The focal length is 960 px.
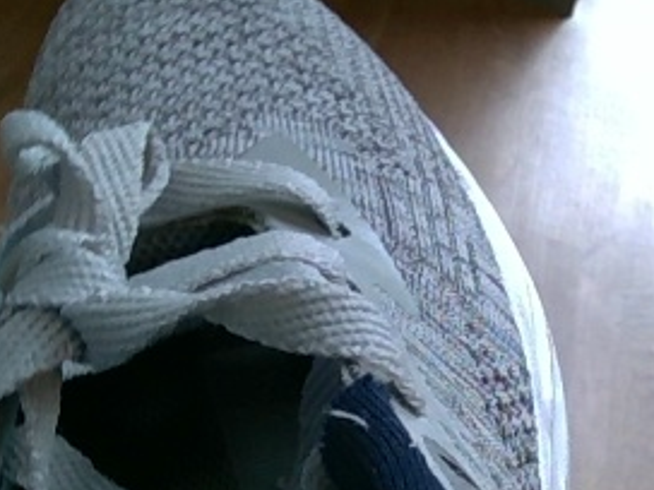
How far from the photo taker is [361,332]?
9.1 cm

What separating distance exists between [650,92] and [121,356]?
3.257 ft

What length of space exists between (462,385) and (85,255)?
44mm

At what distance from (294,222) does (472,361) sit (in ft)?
0.09

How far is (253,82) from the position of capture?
0.505 feet

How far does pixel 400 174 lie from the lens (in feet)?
0.47

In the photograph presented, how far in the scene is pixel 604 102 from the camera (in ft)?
3.19

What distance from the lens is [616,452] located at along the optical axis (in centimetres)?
70.3

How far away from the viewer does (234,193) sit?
0.379 feet

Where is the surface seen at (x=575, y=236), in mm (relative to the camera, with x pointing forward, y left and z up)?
(837, -222, 8)

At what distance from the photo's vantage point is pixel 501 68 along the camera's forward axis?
96.5 centimetres

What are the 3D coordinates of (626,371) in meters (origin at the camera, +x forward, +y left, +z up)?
(0.755, -0.244, -0.103)

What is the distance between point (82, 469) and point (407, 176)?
66mm

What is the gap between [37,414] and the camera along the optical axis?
0.10 metres

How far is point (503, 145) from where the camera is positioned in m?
0.89

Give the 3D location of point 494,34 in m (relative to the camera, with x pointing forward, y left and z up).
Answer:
(0.996, -0.174, 0.216)
